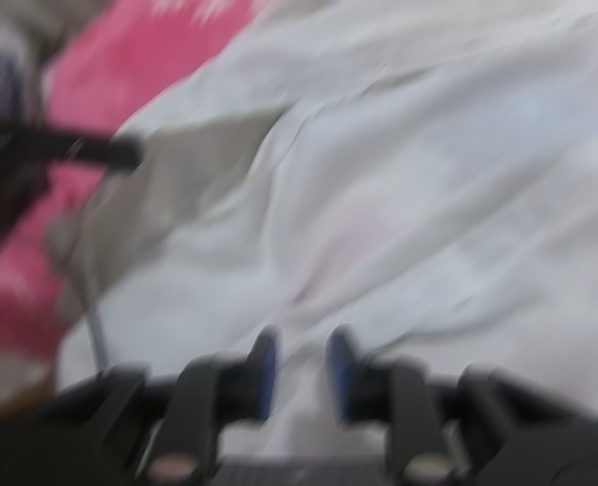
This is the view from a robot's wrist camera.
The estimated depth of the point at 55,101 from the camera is 436 mm.
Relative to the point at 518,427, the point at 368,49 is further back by 180 mm.
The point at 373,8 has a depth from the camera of 251 mm.
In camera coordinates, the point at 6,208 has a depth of 351 mm.
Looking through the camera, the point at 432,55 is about 228 mm away.
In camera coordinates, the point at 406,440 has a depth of 65 mm.
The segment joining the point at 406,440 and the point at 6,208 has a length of 420 mm.
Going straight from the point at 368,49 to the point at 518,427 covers 235 mm.
